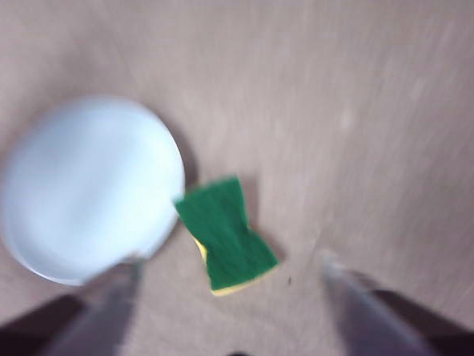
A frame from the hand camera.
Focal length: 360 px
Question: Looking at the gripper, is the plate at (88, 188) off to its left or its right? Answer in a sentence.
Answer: Horizontally, the plate at (88, 188) is offset from the gripper to the left.

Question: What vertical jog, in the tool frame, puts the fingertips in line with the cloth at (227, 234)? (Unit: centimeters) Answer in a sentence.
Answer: The up/down move of the end effector in its own frame that lines it up with the cloth at (227, 234) is 8.4 centimeters down.

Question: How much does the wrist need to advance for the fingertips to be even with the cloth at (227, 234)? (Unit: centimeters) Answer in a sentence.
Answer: The forward offset of the cloth at (227, 234) from the gripper's fingertips along the gripper's axis is 17.8 centimeters.

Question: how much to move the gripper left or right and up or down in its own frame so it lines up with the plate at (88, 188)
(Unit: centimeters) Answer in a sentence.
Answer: To line the gripper up with the plate at (88, 188) in its own frame, it should move 15.8 centimeters left and 6.8 centimeters down.

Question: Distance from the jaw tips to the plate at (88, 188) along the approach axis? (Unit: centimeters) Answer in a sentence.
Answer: Depth-wise, along the approach, the plate at (88, 188) lies in front of the fingers by 25.6 centimeters.

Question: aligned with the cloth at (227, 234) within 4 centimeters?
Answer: no

